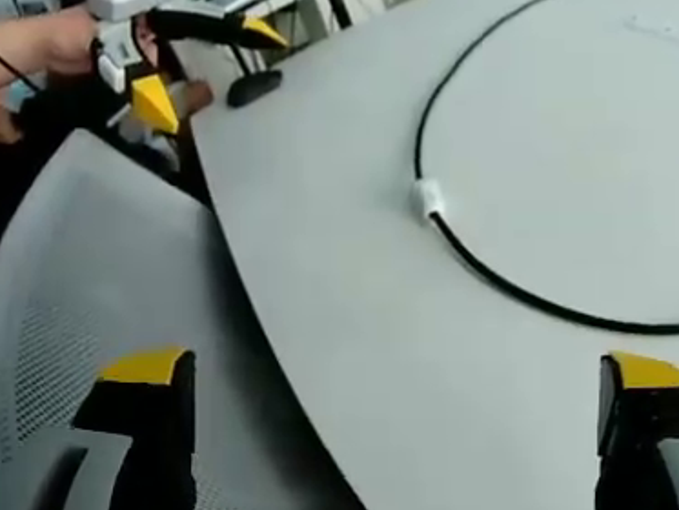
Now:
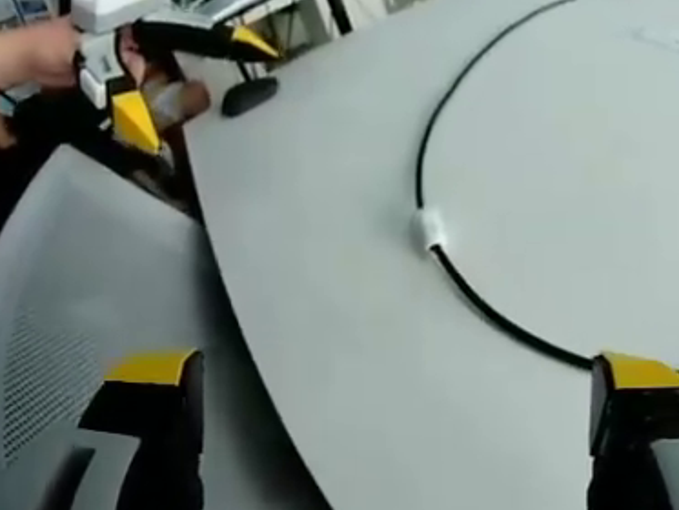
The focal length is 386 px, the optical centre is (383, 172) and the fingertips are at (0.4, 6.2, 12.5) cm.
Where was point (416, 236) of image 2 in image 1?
[415, 206]
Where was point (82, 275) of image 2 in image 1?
[94, 261]
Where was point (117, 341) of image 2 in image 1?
[128, 328]
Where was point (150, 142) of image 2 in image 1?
[169, 123]
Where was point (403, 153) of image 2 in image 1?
[402, 137]
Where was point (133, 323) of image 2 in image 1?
[145, 308]
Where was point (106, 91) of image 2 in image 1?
[125, 76]
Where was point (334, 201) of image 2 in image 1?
[338, 181]
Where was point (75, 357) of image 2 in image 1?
[88, 345]
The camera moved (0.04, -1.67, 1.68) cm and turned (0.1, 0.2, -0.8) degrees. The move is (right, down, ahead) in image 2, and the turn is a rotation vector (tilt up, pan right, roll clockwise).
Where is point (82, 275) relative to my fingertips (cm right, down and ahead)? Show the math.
Same point in image 1: (94, 261)
Lens distortion: too large to triangulate
Depth by eye ≈ 22.9 cm
Right of the camera ≈ -23.8 cm
Down from the camera ≈ 8.2 cm
Offset = (right, down, depth) − fingertips = (-23.8, 8.2, 22.9) − (0.4, 6.2, 12.5) = (-24.2, 2.0, 10.4) cm
Between the fingers? no
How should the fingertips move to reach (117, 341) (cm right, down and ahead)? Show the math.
Same point in image 1: (128, 328)
Lens distortion: too large to triangulate
Depth by eye ≈ 21.1 cm
Right of the camera ≈ -19.3 cm
Down from the camera ≈ 12.3 cm
Offset = (right, down, depth) − fingertips = (-19.3, 12.3, 21.1) − (0.4, 6.2, 12.5) = (-19.7, 6.1, 8.6) cm
Between the fingers? no
